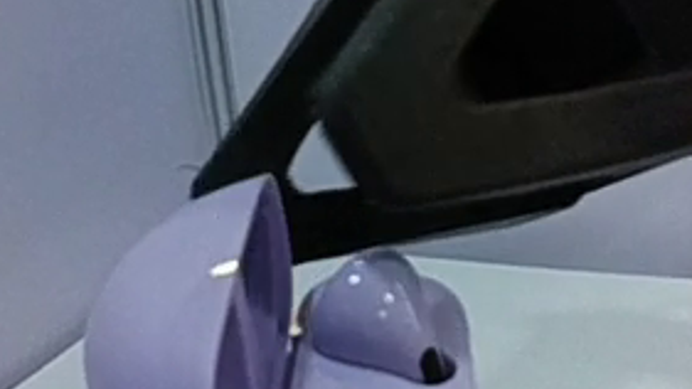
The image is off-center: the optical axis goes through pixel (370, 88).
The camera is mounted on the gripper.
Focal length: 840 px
- pos of the seated lilac earbud relative to cam, x right, y down, z forward, in millimeters
= 1, 25, 88
